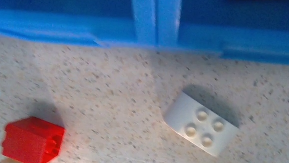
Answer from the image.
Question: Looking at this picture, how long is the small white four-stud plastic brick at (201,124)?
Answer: 2.4 in

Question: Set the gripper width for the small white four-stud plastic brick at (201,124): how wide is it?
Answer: 1.2 in

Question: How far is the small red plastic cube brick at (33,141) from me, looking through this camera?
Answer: 6.7 in

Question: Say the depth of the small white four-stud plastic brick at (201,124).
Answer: 6.4 in

